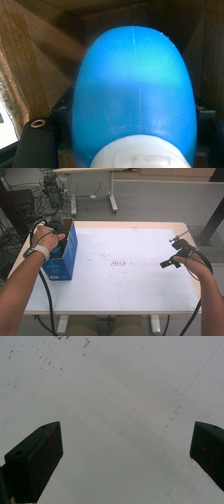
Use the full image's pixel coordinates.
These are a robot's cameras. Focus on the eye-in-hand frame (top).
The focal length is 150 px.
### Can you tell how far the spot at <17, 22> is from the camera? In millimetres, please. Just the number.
75

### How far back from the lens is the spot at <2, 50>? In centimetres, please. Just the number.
6.4

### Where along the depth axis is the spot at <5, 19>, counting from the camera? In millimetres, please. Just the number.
68

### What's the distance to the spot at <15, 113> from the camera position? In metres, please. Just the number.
0.066

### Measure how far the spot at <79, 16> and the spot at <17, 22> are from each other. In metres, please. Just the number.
0.128

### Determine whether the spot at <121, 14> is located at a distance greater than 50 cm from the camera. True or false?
false

